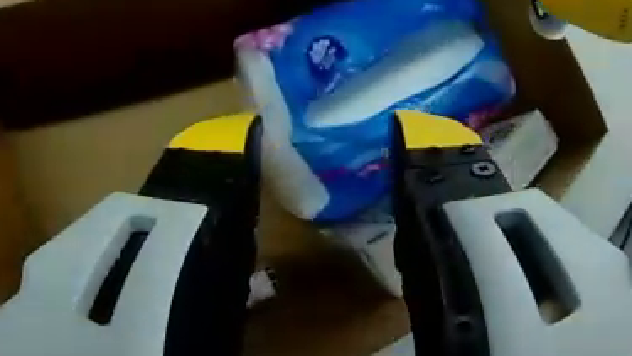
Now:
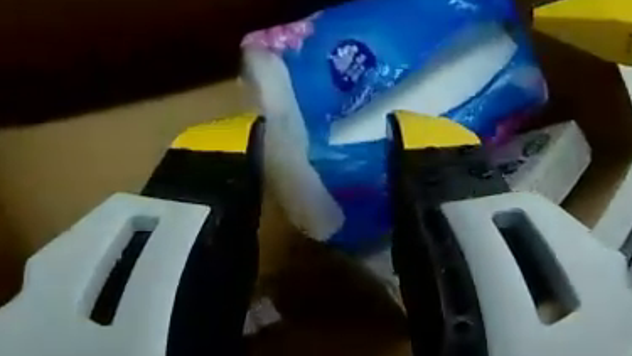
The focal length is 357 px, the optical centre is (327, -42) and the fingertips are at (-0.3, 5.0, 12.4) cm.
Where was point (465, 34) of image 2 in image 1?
[431, 32]
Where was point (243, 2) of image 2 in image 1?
[233, 10]
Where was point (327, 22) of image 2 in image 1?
[307, 24]
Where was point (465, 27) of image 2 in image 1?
[431, 26]
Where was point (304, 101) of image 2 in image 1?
[287, 92]
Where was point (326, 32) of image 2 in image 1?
[305, 32]
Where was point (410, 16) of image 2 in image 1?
[382, 16]
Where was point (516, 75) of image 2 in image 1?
[483, 69]
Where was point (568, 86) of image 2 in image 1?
[534, 81]
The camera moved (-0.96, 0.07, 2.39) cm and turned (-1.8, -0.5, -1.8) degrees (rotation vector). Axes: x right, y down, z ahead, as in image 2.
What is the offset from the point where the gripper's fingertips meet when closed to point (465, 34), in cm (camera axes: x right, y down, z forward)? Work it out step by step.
Match in image 1: (431, 32)
Lens distortion: too large to triangulate
Depth ≈ 14.8 cm
Right of the camera ≈ 6.2 cm
Down from the camera ≈ 3.4 cm
Offset = (right, down, depth) - fingertips = (6.2, 3.4, 14.8) - (-0.3, 5.0, 12.4) = (6.5, -1.6, 2.4) cm
Is that point where the fingertips would close? no
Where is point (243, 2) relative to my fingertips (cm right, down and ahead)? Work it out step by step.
Match in image 1: (233, 10)
Lens distortion: small
With the camera's turn undone = (233, 10) rotated by (1.8, 0.5, 1.8) degrees = (235, -4)
Disparity in x = 235 - 243 = -8 px, too small to triangulate
Depth ≈ 13.0 cm
Right of the camera = (x - centre x) · depth / focal length = (243 - 327) · 13.0 / 357 = -3.1 cm
Down from the camera = (y - centre y) · depth / focal length = (2 - (-42)) · 13.0 / 357 = 1.6 cm
Offset = (right, down, depth) - fingertips = (-3.1, 1.6, 13.0) - (-0.3, 5.0, 12.4) = (-2.8, -3.4, 0.6) cm
Is that point where the fingertips would close? no
